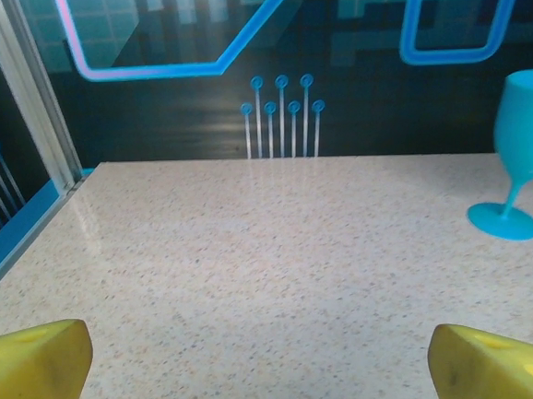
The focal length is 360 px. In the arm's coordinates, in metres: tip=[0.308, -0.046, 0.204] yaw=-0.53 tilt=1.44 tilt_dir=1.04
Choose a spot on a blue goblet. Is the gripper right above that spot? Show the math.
Blue goblet: pixel (515, 155)
Going straight down, the gripper lands: below the picture
Offset right in the picture ≈ 0.259 m
Offset up in the picture ≈ 0.279 m
Picture right, in the arm's axes = (cos(yaw), sin(yaw)) = (cos(-0.53), sin(-0.53)) = (0.863, -0.506)
Picture up, in the arm's axes = (-sin(yaw), cos(yaw)) = (0.506, 0.863)
Move = offset right * picture right + offset up * picture up = 0.259 * (0.863, -0.506) + 0.279 * (0.506, 0.863) = (0.365, 0.110) m
Target = tip + move = (0.308, -0.046) + (0.365, 0.110) = (0.673, 0.064) m
Distance to move = sqrt(0.365^2 + 0.110^2) = 0.381 m
Lined up (within 0.02 m)? 0.381 >= 0.02, so no
